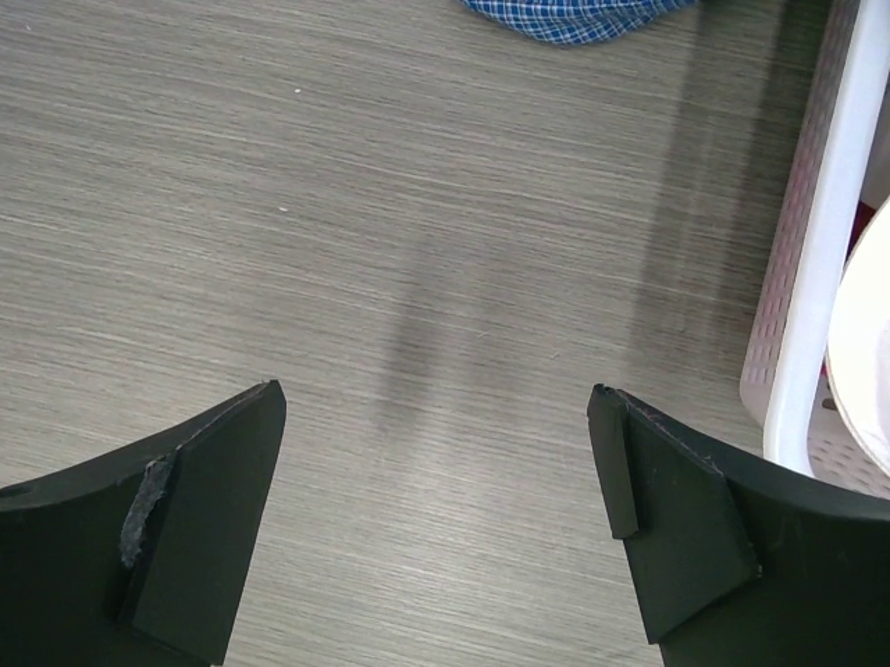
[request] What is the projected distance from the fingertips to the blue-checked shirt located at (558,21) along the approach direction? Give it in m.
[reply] 0.194
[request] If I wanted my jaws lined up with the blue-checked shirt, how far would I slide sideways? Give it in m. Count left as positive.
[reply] -0.054
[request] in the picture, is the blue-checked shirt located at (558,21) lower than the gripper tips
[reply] no
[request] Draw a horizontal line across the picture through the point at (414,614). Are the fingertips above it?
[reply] yes
